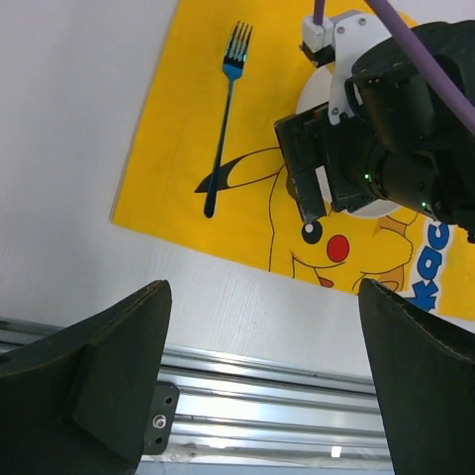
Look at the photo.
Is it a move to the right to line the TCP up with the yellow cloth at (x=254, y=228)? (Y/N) N.
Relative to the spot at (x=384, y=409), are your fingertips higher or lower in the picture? Higher.
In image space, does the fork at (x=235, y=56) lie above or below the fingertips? Above.
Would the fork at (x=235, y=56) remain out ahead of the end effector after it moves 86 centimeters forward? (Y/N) N.
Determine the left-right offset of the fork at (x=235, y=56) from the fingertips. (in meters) Left by 0.034 meters.
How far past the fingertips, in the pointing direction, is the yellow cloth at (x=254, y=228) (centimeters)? 21.0 centimeters.
